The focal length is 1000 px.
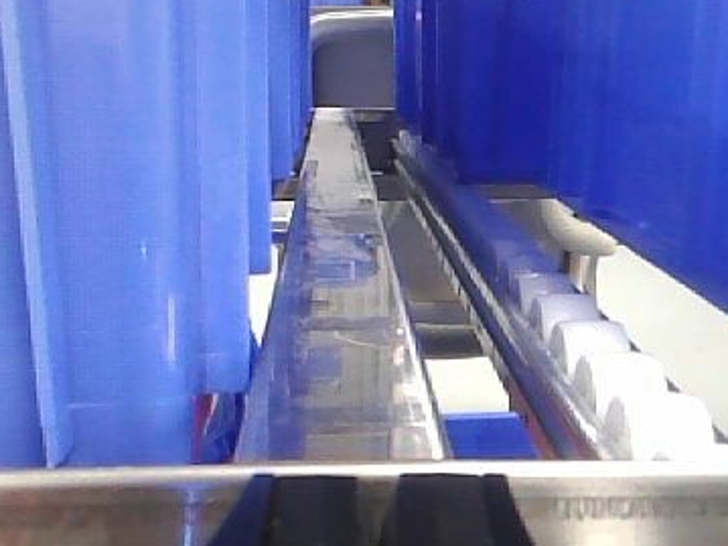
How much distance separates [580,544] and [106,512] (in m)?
0.08

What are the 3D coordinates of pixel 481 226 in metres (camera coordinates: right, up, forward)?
(0.066, 0.026, 0.559)

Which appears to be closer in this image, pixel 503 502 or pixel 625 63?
pixel 503 502

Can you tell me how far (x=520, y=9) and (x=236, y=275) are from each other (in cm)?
40.4

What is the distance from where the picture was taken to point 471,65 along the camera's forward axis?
2.148 feet

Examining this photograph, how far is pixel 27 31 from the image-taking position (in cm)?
18.9

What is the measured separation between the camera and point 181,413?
0.23 meters

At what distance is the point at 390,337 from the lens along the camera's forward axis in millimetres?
299

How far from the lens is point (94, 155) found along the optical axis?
8.07 inches

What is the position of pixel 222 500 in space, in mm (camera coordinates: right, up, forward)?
(-23, -37, 165)

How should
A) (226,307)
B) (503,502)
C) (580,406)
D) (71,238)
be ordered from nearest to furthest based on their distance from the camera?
(503,502) → (71,238) → (226,307) → (580,406)

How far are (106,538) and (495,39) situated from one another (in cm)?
51.9

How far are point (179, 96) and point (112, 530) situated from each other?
9.5 cm

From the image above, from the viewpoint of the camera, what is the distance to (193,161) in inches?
9.23

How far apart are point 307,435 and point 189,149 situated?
70mm

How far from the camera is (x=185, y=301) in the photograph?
0.758 feet

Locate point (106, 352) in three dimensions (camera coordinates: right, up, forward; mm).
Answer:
(-56, -17, 218)

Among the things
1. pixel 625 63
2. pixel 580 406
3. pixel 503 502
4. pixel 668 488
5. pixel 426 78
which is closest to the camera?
pixel 503 502

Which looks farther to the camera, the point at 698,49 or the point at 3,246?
the point at 698,49

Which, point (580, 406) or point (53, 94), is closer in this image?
point (53, 94)

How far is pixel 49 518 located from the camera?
6.75 inches

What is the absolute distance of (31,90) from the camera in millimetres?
193

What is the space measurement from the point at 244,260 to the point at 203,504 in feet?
0.39
